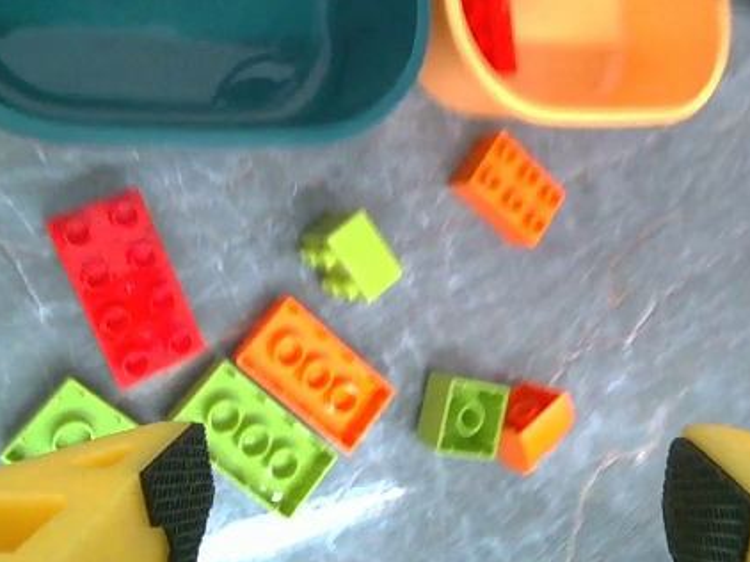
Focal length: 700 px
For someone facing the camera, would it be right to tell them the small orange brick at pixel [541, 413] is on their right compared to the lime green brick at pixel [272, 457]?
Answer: no
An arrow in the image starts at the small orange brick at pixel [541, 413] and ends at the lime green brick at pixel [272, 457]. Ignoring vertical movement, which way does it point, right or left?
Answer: left
